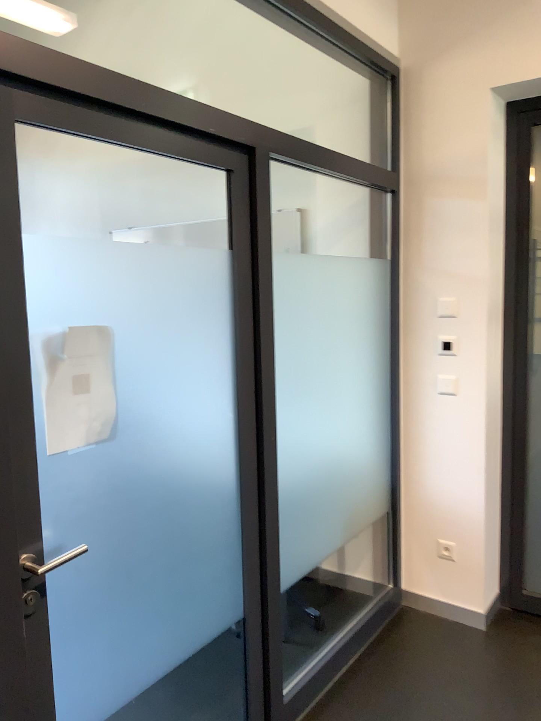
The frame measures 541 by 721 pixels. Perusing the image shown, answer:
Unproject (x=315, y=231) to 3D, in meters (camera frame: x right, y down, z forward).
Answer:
(0.24, -0.64, 3.17)

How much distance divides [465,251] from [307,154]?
98cm

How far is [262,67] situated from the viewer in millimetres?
3256

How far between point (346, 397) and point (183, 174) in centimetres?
185

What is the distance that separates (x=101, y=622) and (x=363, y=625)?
1.55 meters

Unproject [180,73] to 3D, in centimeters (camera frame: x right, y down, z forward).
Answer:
(-53, -166, 356)

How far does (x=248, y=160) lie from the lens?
1.91m

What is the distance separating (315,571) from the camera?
309cm

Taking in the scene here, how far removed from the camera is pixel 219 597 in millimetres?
1925

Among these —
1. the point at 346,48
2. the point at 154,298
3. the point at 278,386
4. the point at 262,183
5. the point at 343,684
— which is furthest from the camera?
the point at 346,48

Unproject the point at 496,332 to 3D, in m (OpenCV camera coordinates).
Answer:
(1.04, -0.09, 2.77)

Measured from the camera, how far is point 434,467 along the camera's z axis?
2893 mm

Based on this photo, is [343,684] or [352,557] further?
[352,557]

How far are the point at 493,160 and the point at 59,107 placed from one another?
2003 mm

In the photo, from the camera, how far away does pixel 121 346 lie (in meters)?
1.55

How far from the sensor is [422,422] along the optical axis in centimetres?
291

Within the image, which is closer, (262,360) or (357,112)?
(262,360)

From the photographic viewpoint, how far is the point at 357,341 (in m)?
2.86

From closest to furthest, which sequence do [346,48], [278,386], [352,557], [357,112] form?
1. [278,386]
2. [346,48]
3. [357,112]
4. [352,557]

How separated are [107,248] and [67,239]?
0.35 feet

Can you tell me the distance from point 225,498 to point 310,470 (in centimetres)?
46

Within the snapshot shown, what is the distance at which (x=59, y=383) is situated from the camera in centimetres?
140

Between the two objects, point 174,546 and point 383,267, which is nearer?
point 174,546
